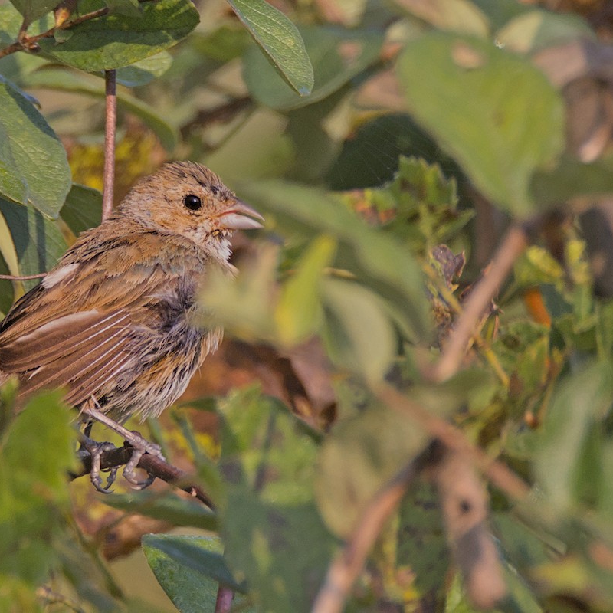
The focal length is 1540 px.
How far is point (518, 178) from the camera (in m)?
0.37
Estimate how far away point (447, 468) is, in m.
0.38
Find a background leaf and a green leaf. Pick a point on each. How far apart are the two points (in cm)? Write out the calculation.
Background leaf: pixel (486, 113), depth ≈ 37.5 cm
Green leaf: pixel (25, 493), depth ≈ 39.7 cm
Offset in the image plane ≈ 14.9 cm
Depth offset = 39.7 − 37.5 = 2.2 cm
Straight-line distance = √(offset in the image plane² + depth offset²) = √(14.9² + 2.2²) = 15.1 cm
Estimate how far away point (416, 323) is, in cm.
37.6
